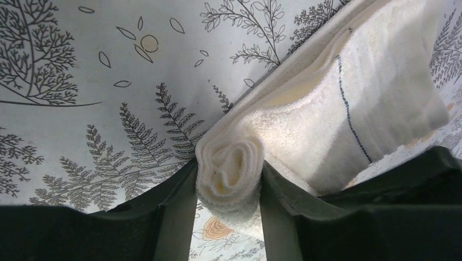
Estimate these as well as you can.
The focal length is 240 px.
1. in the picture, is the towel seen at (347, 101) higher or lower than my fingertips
The towel seen at (347, 101) is higher in the picture.
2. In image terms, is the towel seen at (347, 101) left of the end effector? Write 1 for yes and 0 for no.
0
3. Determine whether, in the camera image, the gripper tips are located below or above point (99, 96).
In the camera image, the gripper tips are below point (99, 96).
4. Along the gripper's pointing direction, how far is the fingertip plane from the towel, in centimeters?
4.5 centimetres or so.
